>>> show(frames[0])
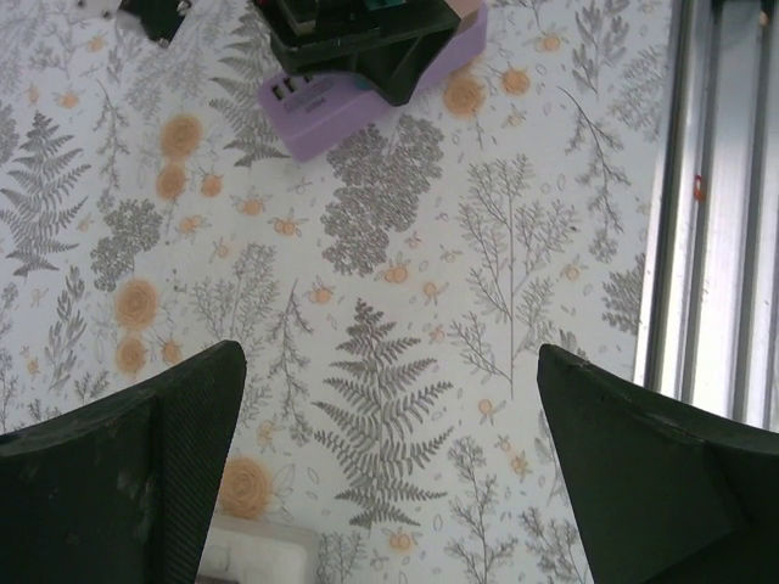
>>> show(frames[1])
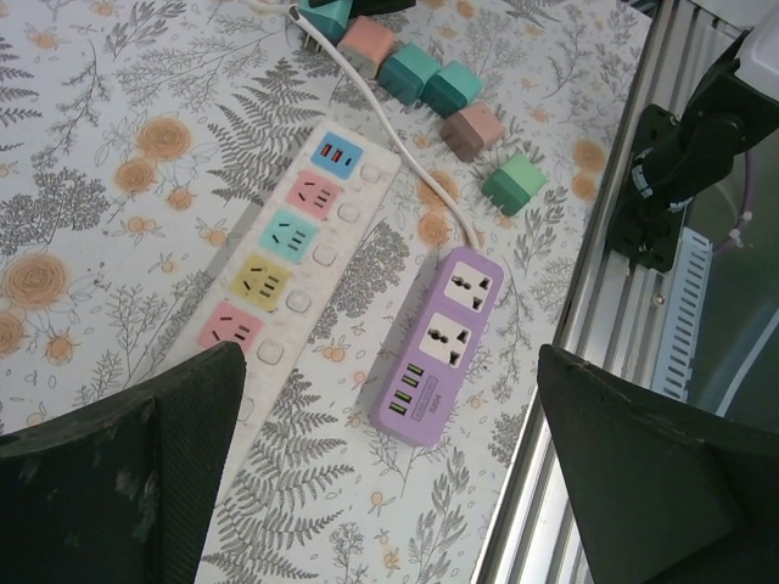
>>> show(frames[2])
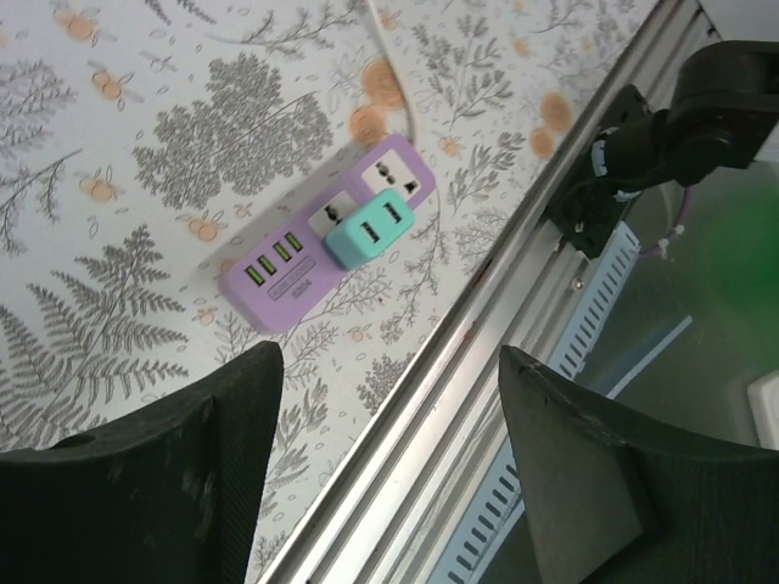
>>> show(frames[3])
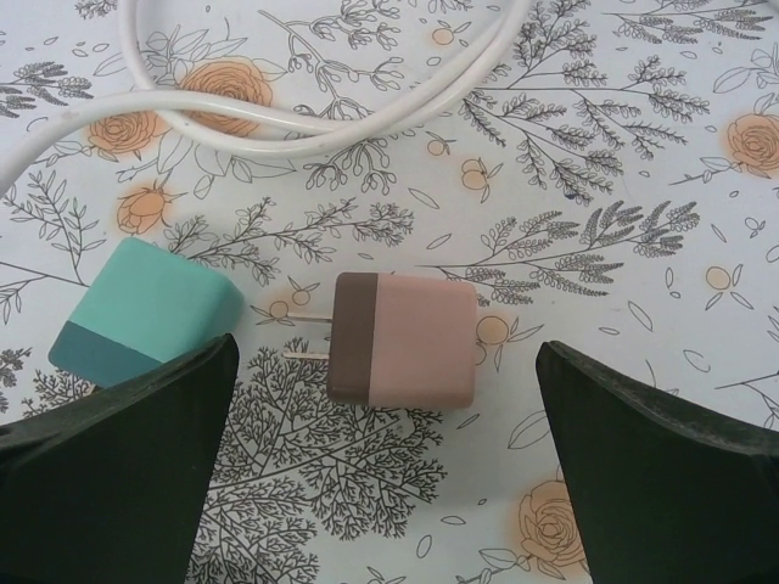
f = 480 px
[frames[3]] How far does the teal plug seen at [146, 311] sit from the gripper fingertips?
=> 2.9 inches.
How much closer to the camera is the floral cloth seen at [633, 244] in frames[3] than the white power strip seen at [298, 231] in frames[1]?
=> 7.1 inches.
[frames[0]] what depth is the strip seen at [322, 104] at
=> 11.9 inches.
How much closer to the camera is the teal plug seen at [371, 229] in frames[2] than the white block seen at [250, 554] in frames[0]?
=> 2.1 inches.
